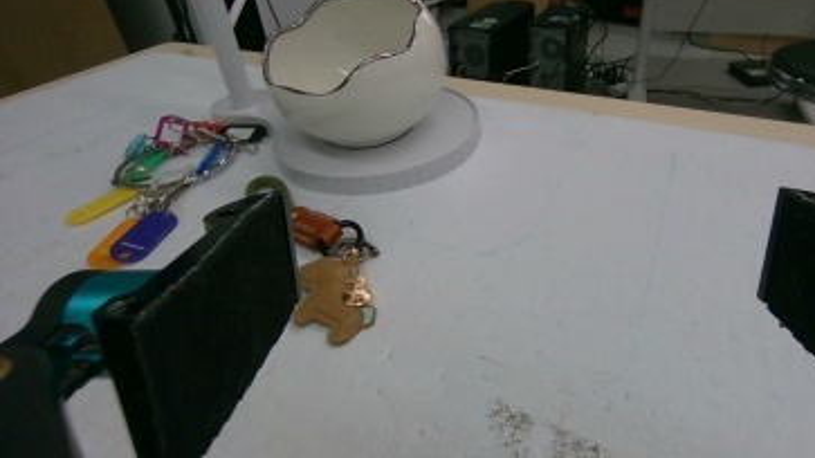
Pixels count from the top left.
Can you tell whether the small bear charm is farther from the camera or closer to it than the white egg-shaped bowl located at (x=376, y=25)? Closer.
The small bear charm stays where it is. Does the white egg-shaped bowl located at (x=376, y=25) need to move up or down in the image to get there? Down.
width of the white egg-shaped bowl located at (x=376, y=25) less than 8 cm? No.
